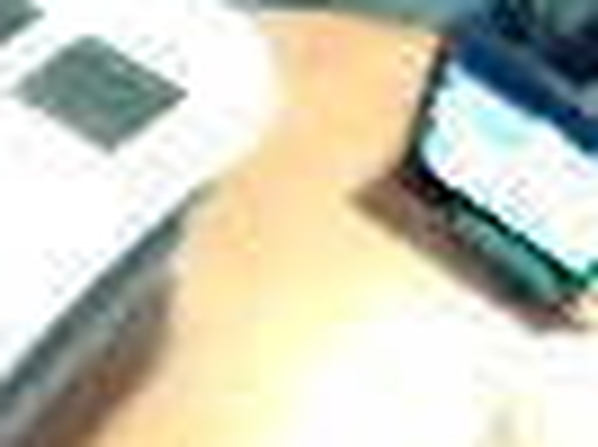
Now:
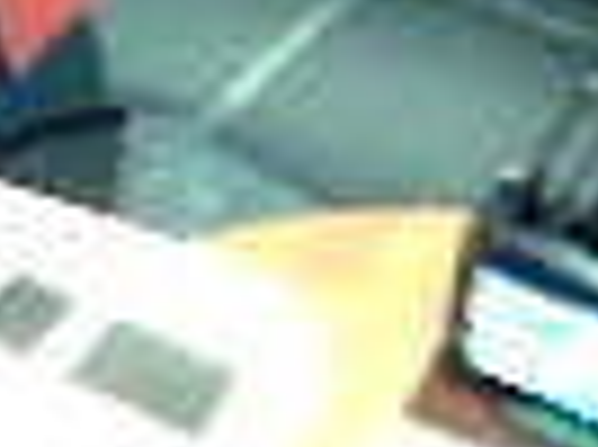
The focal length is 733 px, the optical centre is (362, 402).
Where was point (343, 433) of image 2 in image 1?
[283, 204]
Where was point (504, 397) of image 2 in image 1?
[448, 203]
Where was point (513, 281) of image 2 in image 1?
[479, 82]
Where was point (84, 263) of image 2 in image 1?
out of view
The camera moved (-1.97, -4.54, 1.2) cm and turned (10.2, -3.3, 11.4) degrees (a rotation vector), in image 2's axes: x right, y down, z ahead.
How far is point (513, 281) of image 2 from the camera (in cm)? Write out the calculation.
In image 1: (479, 82)
Lens distortion: too large to triangulate
Depth by eye: about 32.6 cm
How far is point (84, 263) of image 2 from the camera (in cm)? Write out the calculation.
In image 1: out of view, so can't triangulate
Depth by eye: about 29.2 cm
